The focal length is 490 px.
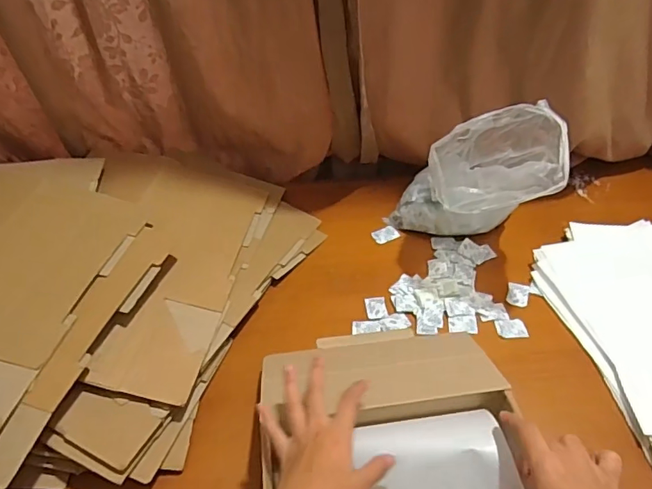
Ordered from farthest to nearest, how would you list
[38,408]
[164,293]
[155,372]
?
[164,293] > [155,372] > [38,408]

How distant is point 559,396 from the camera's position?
0.625 m

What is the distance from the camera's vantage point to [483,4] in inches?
26.47

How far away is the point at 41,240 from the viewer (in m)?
0.660

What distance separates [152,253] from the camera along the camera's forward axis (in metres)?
0.689

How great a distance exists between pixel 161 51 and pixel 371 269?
47.1 centimetres

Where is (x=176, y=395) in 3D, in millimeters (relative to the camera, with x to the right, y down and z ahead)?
(-176, 178, 584)

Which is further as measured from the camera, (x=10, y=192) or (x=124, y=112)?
(x=124, y=112)

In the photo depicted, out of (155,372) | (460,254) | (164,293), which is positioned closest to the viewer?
(155,372)

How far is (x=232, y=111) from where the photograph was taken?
0.782 meters

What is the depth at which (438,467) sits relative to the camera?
1.584 feet

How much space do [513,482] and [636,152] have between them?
694 millimetres

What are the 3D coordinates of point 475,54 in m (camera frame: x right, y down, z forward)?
(0.225, -0.285, 0.736)

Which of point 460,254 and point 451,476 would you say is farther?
point 460,254

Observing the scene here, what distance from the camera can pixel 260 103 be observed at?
2.555 ft

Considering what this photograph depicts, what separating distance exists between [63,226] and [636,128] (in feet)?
3.055

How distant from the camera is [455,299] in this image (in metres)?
0.717

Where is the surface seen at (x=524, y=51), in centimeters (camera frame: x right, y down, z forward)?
(28.2, -27.5, 69.6)

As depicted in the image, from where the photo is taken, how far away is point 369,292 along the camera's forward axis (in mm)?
753

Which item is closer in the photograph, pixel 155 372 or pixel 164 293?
pixel 155 372

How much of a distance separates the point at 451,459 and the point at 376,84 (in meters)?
0.533

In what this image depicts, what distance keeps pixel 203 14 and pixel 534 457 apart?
26.15 inches

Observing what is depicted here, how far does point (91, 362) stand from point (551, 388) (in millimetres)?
567
